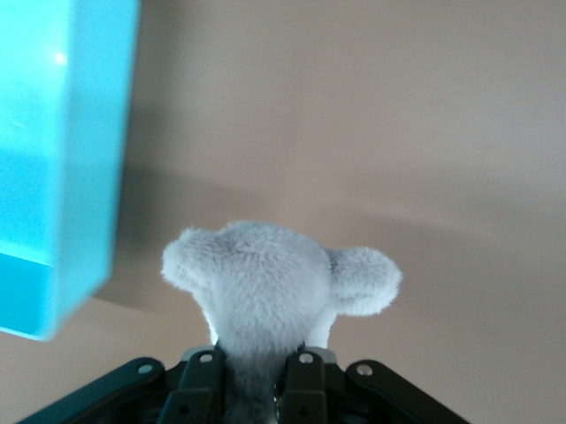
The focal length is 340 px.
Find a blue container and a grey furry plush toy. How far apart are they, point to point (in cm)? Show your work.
Blue container: pixel (65, 49), depth ≈ 23.0 cm
Grey furry plush toy: pixel (271, 291), depth ≈ 12.2 cm
Difference in the image plane ≈ 20.1 cm
Depth difference = 23.0 − 12.2 = 10.8 cm
Distance = √(difference in the image plane² + depth difference²) = √(20.1² + 10.8²) = 22.8 cm
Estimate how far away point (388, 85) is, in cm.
30.9
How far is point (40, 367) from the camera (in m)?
0.42
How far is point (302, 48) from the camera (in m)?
0.31
